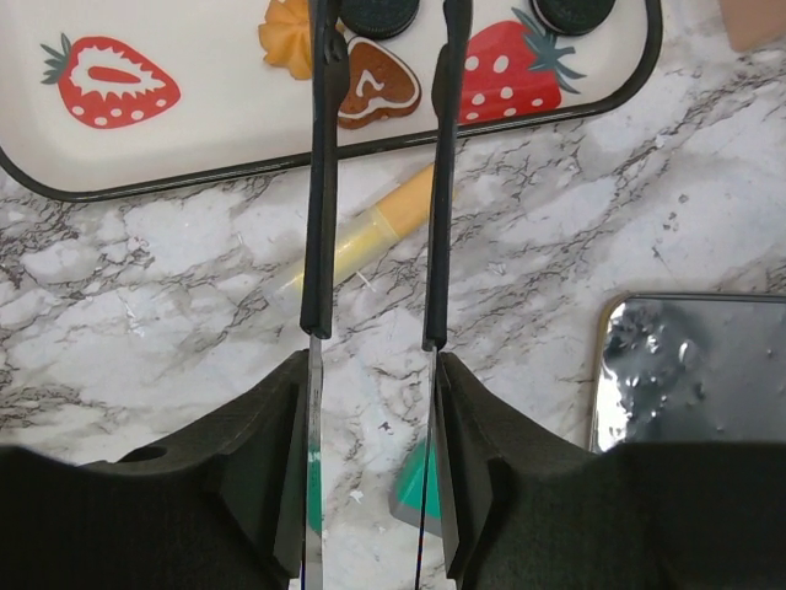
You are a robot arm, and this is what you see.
[request] which side of the image does the black round cookie at x=585, y=21 need to move toward to line up with the gripper?
[reply] Left.
[request] If you had to move the orange flower cookie at x=285, y=33 by hand to line it up with the gripper, which sideways direction in the image would you move it?
[reply] Right.
[request] Is the brown heart cookie at x=383, y=85 within reach for the gripper fingertips if they can only go 0.4m in a straight line? Yes or no?
[reply] Yes.
